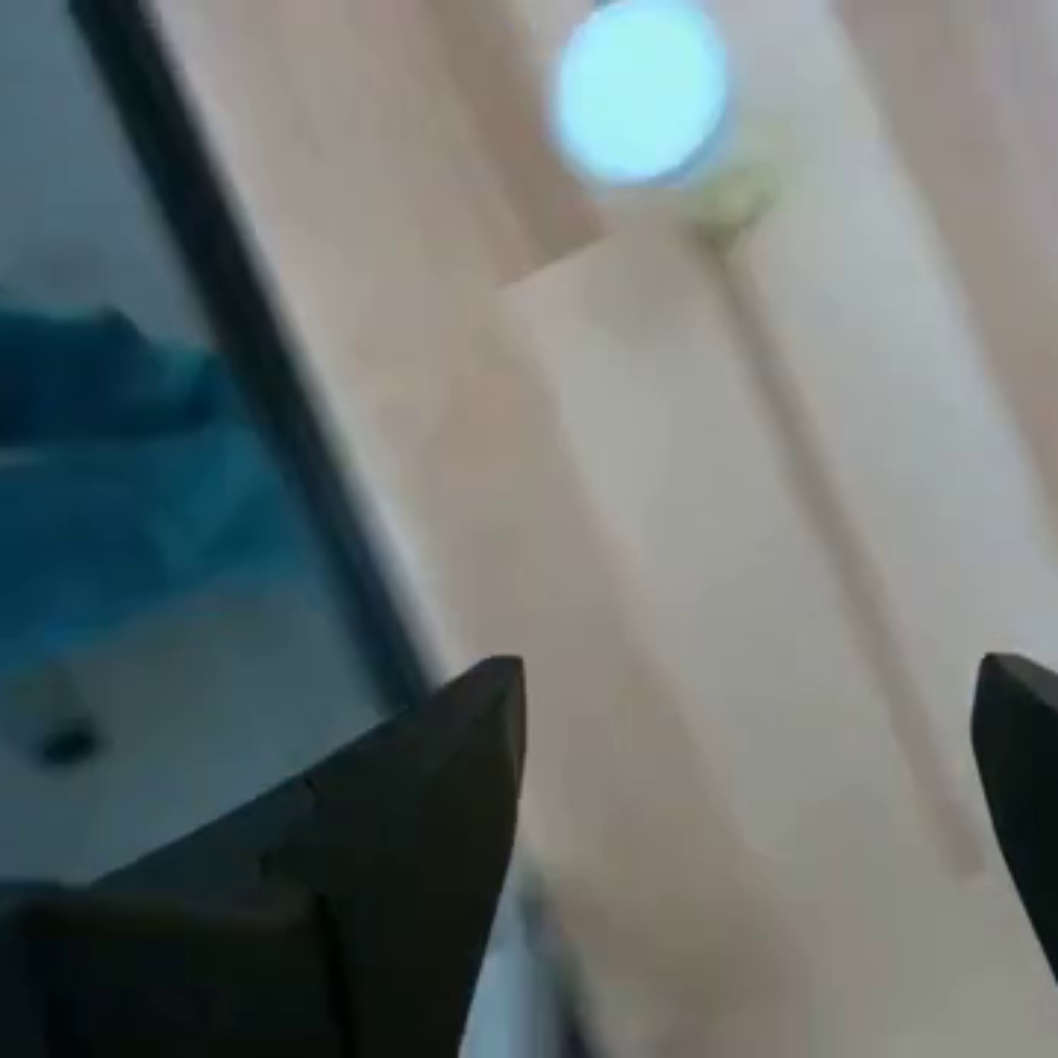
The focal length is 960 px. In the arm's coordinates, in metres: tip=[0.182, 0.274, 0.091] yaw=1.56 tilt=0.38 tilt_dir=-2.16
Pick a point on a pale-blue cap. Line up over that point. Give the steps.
Pale-blue cap: at (642, 86)
Spot straight below the gripper: (867, 567)
Gap right in the image ≈ -0.028 m
Gap up in the image ≈ 0.081 m
Image right, in the arm's axes = (cos(yaw), sin(yaw)) = (cos(1.56), sin(1.56)) = (0.011, 1.000)
Image up, in the arm's axes = (-sin(yaw), cos(yaw)) = (-1.000, 0.011)
Move = gap right · image right + gap up · image up = -0.028 · (0.011, 1.000) + 0.081 · (-1.000, 0.011) = (-0.081, -0.027) m
New position = tip + move = (0.182, 0.274) + (-0.081, -0.027) = (0.101, 0.247) m
Distance to move = √((-0.081)² + (-0.027)²) = 0.085 m
Already lined up (within 0.02 m)? 0.085 ≥ 0.02, so no
